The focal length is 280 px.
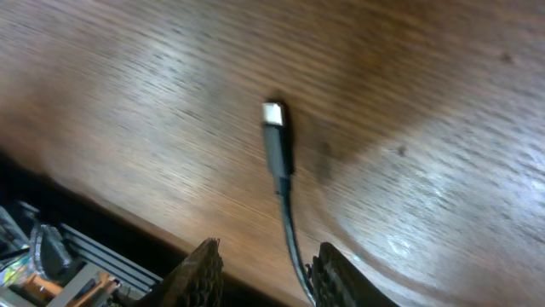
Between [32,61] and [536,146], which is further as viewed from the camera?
[32,61]

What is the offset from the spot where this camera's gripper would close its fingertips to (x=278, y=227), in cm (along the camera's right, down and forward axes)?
(0.4, 0.1, 3.8)

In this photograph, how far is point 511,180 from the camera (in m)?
0.078

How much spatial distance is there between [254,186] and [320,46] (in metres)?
0.066

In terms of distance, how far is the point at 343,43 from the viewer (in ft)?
0.242

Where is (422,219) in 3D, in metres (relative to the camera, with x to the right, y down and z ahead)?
(0.054, 0.024, 0.097)

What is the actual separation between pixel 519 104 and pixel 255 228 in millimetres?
113

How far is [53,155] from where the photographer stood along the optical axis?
0.182 m

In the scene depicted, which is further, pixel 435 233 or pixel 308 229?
pixel 308 229

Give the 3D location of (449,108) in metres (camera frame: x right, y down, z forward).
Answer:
(0.048, -0.012, 0.073)

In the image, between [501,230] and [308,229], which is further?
[308,229]

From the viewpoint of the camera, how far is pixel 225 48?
0.290 ft

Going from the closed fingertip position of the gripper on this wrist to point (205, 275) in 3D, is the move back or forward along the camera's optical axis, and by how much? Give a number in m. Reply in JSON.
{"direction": "back", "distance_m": 0.018}

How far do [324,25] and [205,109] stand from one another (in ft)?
0.178

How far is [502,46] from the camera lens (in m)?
0.062

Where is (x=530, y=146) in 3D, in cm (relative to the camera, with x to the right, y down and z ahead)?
(6.8, -0.2, 7.1)

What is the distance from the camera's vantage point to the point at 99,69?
11.7cm

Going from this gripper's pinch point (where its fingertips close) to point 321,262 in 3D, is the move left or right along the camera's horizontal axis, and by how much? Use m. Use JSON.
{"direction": "right", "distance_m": 0.017}

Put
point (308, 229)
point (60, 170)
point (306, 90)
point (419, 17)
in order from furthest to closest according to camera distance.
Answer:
point (60, 170) > point (308, 229) > point (306, 90) > point (419, 17)

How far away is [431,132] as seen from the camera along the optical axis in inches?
3.10

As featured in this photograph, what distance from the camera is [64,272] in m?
0.231

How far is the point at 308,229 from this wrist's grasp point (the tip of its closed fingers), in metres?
0.035

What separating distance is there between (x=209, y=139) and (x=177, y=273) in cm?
5.9

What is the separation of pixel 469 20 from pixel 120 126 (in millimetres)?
139

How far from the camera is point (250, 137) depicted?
10.6cm

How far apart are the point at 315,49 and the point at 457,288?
4.34 inches

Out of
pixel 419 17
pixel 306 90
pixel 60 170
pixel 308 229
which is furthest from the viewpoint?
pixel 60 170
